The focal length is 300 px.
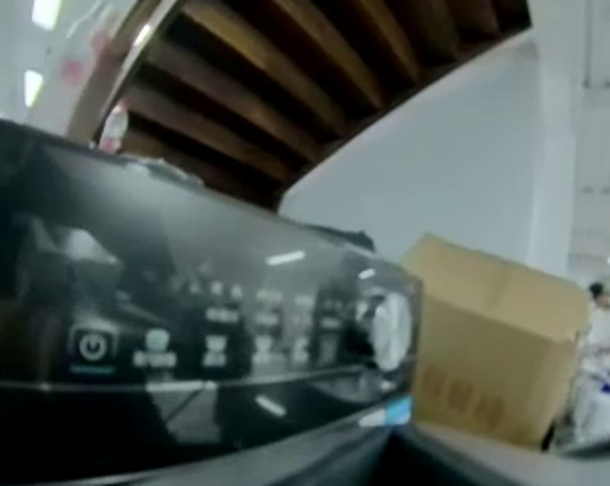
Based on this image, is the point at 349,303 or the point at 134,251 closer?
the point at 134,251

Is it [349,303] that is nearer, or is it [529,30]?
[349,303]

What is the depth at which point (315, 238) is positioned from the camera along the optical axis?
187 mm

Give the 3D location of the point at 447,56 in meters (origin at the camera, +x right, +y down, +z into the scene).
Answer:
(0.749, -1.104, 1.462)

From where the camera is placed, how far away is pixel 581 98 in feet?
4.43

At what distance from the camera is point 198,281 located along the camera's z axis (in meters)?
0.14

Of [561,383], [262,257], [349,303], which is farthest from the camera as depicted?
[561,383]

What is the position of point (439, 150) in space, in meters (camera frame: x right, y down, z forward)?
(0.733, -0.546, 1.551)

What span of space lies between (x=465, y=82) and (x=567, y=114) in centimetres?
84.2

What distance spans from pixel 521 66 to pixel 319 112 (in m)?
1.20

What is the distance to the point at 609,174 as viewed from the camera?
84.89 inches

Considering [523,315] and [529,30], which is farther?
[529,30]

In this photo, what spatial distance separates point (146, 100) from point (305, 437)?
5.682 feet

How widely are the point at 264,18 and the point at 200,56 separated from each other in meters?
0.35

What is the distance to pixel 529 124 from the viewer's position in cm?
123.7

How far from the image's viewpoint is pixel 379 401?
0.23 m

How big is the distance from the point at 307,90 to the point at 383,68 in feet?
1.48

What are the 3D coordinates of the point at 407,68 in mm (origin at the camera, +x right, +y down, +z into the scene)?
(517, -987, 1492)

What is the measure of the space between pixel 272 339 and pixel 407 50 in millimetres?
1786

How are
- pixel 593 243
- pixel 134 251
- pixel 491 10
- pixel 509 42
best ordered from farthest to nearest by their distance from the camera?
1. pixel 593 243
2. pixel 509 42
3. pixel 491 10
4. pixel 134 251

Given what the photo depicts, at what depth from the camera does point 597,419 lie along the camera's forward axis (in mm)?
329

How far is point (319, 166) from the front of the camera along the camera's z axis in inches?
83.59

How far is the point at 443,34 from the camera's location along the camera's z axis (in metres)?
1.33
